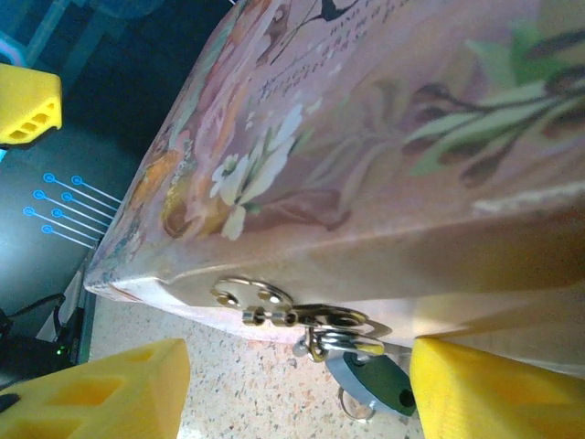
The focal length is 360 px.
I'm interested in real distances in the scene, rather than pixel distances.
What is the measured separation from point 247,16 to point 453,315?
0.155 meters

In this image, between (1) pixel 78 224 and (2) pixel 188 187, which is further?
(1) pixel 78 224

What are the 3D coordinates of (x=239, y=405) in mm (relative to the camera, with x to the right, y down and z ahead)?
(-26, 90, 175)

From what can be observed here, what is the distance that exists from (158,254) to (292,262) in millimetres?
55

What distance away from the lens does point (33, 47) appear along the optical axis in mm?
564

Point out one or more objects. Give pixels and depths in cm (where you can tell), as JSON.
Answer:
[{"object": "thin wire ring", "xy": [352, 402]}, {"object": "small teal padlock", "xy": [370, 379], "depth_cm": 10.1}]

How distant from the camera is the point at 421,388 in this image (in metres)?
0.087

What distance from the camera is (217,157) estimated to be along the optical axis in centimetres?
10.3

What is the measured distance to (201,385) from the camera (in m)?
0.208

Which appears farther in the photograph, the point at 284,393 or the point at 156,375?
the point at 284,393

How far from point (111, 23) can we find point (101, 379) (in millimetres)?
689

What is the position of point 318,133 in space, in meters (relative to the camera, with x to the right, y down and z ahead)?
(0.005, -0.017, 0.066)

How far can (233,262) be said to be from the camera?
70 mm

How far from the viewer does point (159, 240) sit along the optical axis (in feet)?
0.351

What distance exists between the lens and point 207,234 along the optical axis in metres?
0.084

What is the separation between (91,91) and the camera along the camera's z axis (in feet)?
2.018

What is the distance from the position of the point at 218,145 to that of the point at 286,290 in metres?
0.054
